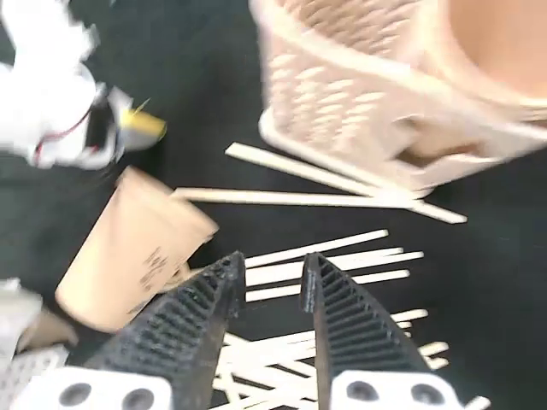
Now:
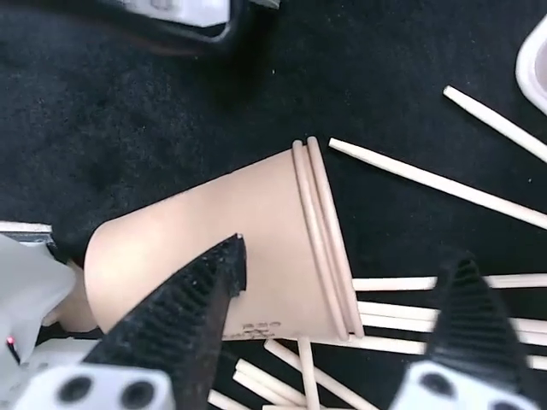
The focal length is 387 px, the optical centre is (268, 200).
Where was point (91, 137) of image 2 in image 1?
[38, 211]
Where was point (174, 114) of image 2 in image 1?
[84, 184]
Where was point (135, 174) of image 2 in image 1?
[68, 225]
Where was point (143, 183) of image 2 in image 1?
[74, 228]
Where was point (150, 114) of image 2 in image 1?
[70, 188]
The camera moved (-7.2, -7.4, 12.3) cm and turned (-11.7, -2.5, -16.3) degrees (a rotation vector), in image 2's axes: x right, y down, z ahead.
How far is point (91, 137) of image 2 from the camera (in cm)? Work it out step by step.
In image 1: (38, 211)
Lens distortion: small
With the camera's turn undone = (38, 211) rotated by (11.7, 2.5, 16.3) degrees = (71, 69)
Shift in y = 69 − 137 = -68 px
Pixels from centre = 69 − 200 = -131 px
Depth = (focal length × move down − pixels from centre × move ahead) / shift = (387 × (-7.4) − (-131) × 12.3) / (-68) = (-2863.8 − (-1611.3)) / (-68) = -1252.5 / (-68) = 18.4 cm
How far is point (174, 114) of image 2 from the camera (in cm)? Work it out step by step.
In image 1: (84, 184)
Lens distortion: small
With the camera's turn undone = (84, 184) rotated by (11.7, 2.5, 16.3) degrees = (120, 54)
Shift in y = 54 − 114 = -60 px
Pixels from centre = 54 − 200 = -146 px
Depth = (focal length × move down − pixels from centre × move ahead) / shift = (387 × (-7.4) − (-146) × 12.3) / (-60) = (-2863.8 − (-1795.8)) / (-60) = -1068 / (-60) = 17.8 cm
